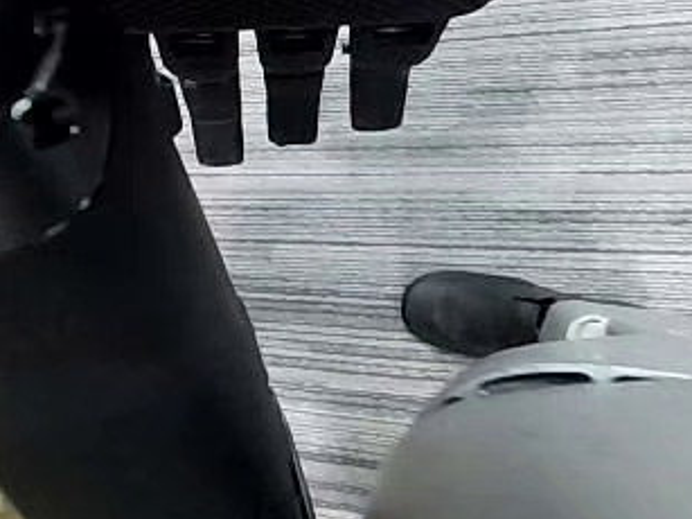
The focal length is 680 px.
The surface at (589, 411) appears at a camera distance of 6.8 inches.
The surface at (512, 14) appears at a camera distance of 23.6 inches.
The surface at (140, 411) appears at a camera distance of 3.0 inches.
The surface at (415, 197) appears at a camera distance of 23.8 inches.
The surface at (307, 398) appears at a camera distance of 24.2 inches.
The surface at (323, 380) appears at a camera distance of 24.1 inches.
